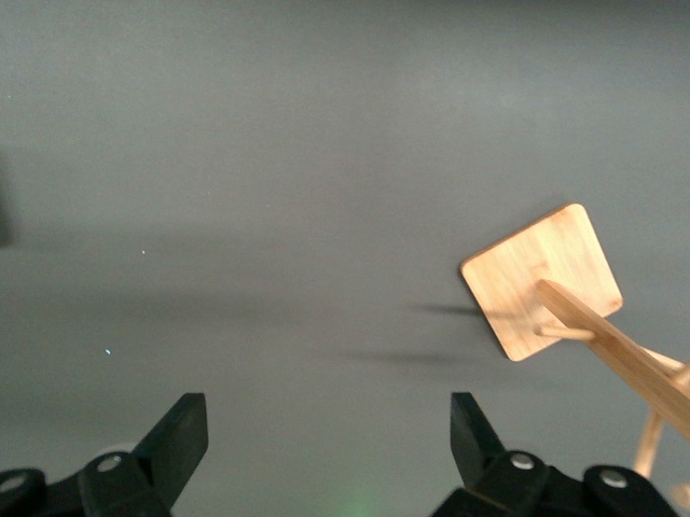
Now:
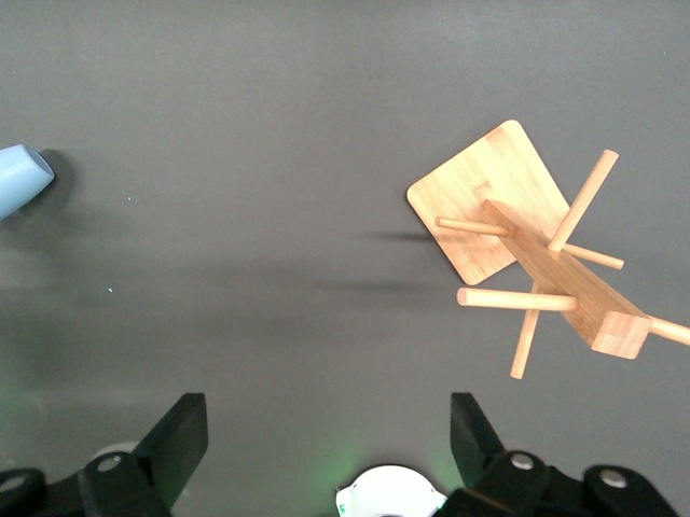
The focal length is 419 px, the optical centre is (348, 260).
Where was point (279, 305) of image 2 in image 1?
[309, 371]
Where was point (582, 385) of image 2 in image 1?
[607, 458]
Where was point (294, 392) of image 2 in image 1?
[314, 460]
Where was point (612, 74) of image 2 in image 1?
[677, 168]
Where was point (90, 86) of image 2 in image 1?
[111, 120]
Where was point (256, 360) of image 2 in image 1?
[275, 427]
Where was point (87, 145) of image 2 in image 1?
[101, 186]
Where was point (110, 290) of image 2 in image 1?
[111, 346]
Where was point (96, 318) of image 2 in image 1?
[90, 376]
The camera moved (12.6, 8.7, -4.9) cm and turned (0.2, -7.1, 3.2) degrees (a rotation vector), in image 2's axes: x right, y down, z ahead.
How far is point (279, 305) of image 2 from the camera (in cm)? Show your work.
Match in image 1: (309, 371)
Lens distortion: small
Without the rotation = (309, 371) rotated by (-0.2, 7.1, -3.2) degrees = (367, 373)
Shift in x = 367 − 279 = 88 px
Pixels from centre = 367 − 348 = 19 px
Depth = (focal length × move right − pixels from centre × move ahead) ÷ shift = (419 × 12.6 − 19 × (-4.9)) ÷ 88 = (5279.4 − (-93.1)) ÷ 88 = 5372.5 ÷ 88 = 61.1 cm
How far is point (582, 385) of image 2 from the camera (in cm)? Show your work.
Match in image 1: (607, 458)
Lens distortion: small
Without the rotation = (607, 458) rotated by (-0.2, 7.1, -3.2) degrees = (698, 461)
Shift in x = 698 − 582 = 116 px
Pixels from centre = 698 − 348 = 350 px
Depth = (focal length × move right − pixels from centre × move ahead) ÷ shift = (419 × 12.6 − 350 × (-4.9)) ÷ 116 = (5279.4 − (-1715)) ÷ 116 = 6994.4 ÷ 116 = 60.3 cm
